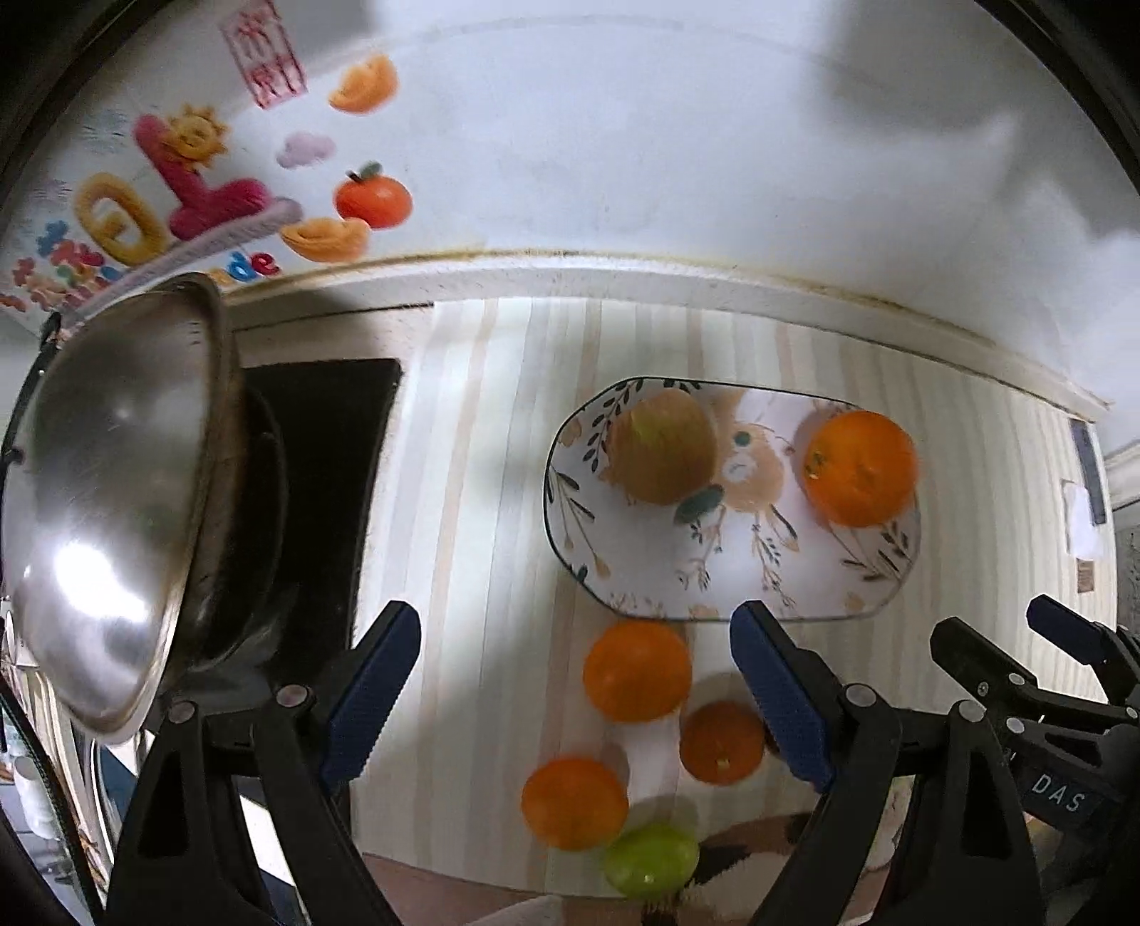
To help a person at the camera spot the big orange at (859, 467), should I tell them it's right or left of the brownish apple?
Right
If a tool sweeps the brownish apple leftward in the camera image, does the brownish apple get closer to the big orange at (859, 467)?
No
